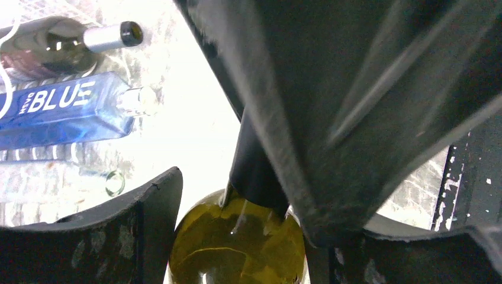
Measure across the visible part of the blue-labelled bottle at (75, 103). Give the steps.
Real size: about 7.8 cm
Edges: (73, 80), (80, 141)
Apparent size = sqrt((80 - 73)^2 + (141 - 80)^2) = 61 px
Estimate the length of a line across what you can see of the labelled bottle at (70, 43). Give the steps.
Real size: about 7.0 cm
Edges: (66, 18), (75, 73)
Apparent size = sqrt((75 - 66)^2 + (73 - 18)^2) = 56 px
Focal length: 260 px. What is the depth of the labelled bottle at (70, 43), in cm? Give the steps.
Depth = focal length * real size / apparent size = 260 * 7.0 / 56 = 32.5 cm
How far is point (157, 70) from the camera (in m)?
0.343
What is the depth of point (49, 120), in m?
0.288
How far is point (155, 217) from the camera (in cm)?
10.1
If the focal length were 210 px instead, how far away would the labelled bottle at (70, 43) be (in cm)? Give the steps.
Depth = focal length * real size / apparent size = 210 * 7.0 / 56 = 26.2 cm
